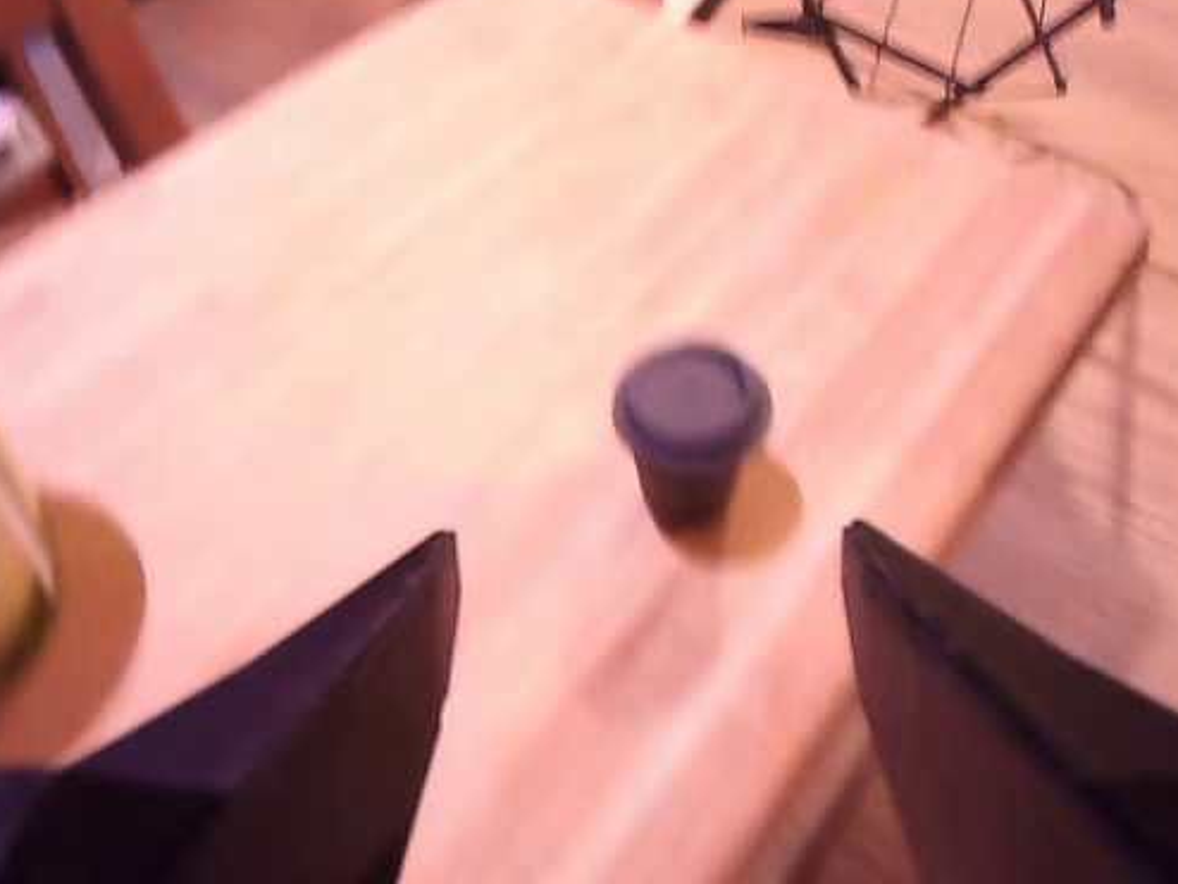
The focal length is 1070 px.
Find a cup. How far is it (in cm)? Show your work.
Pixel: (695, 406)
Opposite edges: (669, 348), (727, 499)
Span in pixels = sqrt((727 - 669)**2 + (499 - 348)**2) = 162 px
True span ~ 3.7 cm
Distance from the camera = focal length * true span / span in pixels = 1070 * 3.7 / 162 = 24.4 cm
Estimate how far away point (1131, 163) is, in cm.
141.1
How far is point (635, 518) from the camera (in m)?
0.26
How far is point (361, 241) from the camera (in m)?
0.33
